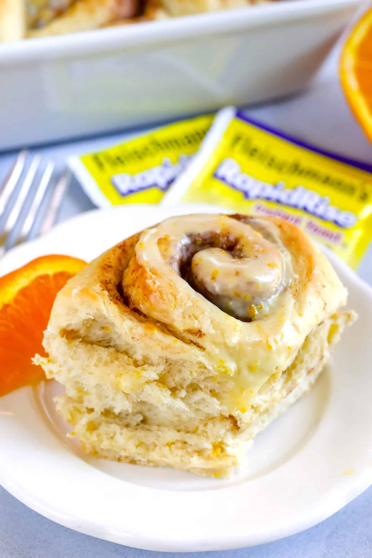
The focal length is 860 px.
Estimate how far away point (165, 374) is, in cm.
21.9
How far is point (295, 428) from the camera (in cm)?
23.5
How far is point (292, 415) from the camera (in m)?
0.24
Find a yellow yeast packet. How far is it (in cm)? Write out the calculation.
Position in the image: (140, 163)
Edge pixels: (84, 190), (212, 120)
Size in the image = sqrt((212 - 84)**2 + (190 - 120)**2) = 146 px
Physical size ~ 5.8 cm
Depth = focal length * physical size / size in the image = 860 * 5.8 / 146 = 34.2 cm
